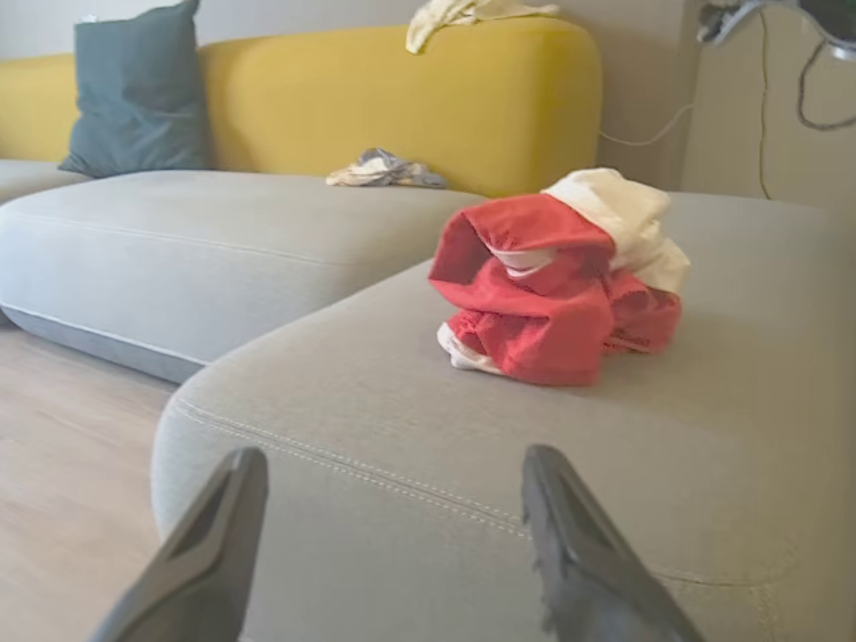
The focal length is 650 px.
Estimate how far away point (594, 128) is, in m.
1.404
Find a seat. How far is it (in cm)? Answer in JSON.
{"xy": [737, 367], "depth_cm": 52.5}
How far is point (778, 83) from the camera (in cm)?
143.9
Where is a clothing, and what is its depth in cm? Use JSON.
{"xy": [550, 287], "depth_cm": 50.0}
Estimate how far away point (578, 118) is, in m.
1.362
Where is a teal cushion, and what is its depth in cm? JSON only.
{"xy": [140, 89], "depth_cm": 161.0}
